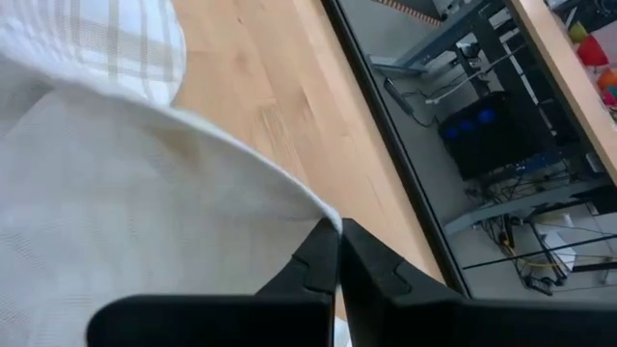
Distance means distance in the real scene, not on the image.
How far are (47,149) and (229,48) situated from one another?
210 millimetres

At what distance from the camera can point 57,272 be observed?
0.595ft

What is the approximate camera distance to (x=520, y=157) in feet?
6.938

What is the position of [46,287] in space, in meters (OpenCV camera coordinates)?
(-0.151, 0.064, 0.177)

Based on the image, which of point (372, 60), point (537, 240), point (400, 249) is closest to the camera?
point (400, 249)

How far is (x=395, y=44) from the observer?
2.576 meters

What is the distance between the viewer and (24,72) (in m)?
0.196

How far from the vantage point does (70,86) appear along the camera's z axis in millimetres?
201

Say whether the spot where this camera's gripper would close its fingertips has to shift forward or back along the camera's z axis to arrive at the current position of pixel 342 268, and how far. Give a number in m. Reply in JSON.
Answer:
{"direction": "back", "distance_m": 0.020}

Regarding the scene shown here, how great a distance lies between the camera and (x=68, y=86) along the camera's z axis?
20.1 centimetres

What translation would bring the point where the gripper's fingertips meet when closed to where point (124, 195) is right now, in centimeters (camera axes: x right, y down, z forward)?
(-13.2, -0.5, 9.4)

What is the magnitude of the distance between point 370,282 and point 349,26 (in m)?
0.486

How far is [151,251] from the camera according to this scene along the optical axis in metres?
0.203

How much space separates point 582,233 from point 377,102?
303.3 centimetres

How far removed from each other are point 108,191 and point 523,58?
8.608ft

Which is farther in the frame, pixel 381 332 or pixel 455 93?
pixel 455 93

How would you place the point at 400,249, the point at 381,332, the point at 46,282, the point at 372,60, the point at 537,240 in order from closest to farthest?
the point at 381,332 → the point at 46,282 → the point at 400,249 → the point at 372,60 → the point at 537,240

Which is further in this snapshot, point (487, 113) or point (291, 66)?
point (487, 113)

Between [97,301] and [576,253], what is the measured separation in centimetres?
348.1

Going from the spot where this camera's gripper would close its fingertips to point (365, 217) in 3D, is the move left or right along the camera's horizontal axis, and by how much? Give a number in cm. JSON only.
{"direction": "right", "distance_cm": 5.7}

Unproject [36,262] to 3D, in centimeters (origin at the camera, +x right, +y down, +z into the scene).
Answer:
(-15.7, 5.0, 17.7)

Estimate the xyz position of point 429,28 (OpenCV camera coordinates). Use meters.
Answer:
(1.212, -1.491, 3.149)

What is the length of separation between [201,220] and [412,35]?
10.185 feet

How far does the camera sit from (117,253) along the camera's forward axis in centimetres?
19.7

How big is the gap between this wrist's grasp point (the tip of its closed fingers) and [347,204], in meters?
0.261

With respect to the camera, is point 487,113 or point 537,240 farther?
point 537,240

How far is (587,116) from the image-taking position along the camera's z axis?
4.606 feet
